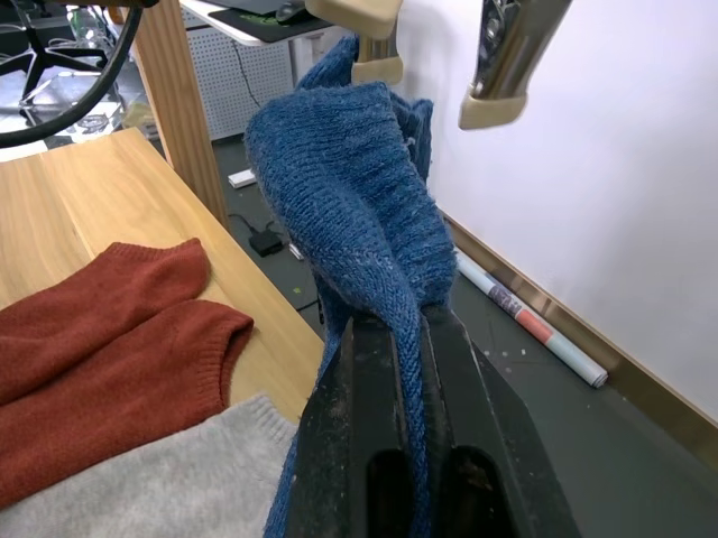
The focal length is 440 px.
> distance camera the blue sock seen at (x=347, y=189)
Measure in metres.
0.101 m or so.
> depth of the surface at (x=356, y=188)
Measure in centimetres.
10.3 cm, roughly.
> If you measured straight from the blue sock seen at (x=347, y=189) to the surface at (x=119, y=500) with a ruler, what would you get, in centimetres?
Straight line: 20.8 cm.
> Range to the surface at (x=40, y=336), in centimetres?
28.2 cm or so.
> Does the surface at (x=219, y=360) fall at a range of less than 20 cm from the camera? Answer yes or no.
No
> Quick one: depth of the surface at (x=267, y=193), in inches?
Estimated at 4.0 in.
